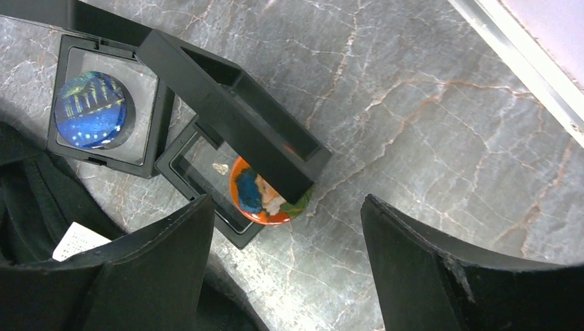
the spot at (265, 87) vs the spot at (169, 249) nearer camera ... the spot at (169, 249)
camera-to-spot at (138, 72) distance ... 16.9 cm
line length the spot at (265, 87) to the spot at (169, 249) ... 10.4 cm
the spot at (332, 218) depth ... 16.7 cm
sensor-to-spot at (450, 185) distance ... 15.8 cm
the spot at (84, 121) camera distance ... 16.4 cm
